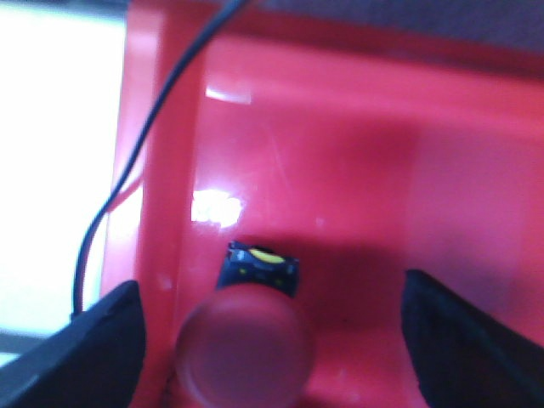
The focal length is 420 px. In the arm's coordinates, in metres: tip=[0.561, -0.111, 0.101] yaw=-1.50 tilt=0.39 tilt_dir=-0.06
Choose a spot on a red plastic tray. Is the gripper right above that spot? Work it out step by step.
Red plastic tray: pixel (371, 153)
Going straight down, the gripper lands at: (280, 309)
Offset right in the picture ~ 0.046 m
Offset up in the picture ~ 0.051 m
Picture right, in the arm's axes = (cos(yaw), sin(yaw)) = (cos(-1.50), sin(-1.50)) = (0.071, -0.997)
Picture up, in the arm's axes = (-sin(yaw), cos(yaw)) = (0.997, 0.071)
Move = offset right * picture right + offset up * picture up = 0.046 * (0.071, -0.997) + 0.051 * (0.997, 0.071) = (0.054, -0.042) m
Target = tip + move = (0.561, -0.111) + (0.054, -0.042) = (0.615, -0.153) m
Distance to move = sqrt(0.054**2 + (-0.042)**2) = 0.068 m
Lined up (within 0.02 m)? 0.068 >= 0.02, so no
